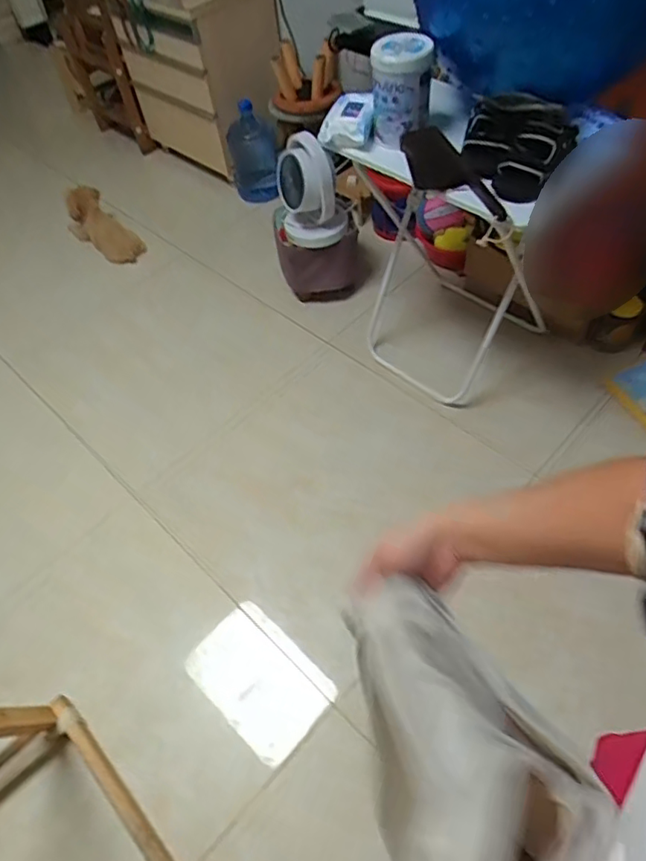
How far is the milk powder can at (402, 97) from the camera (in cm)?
124.1
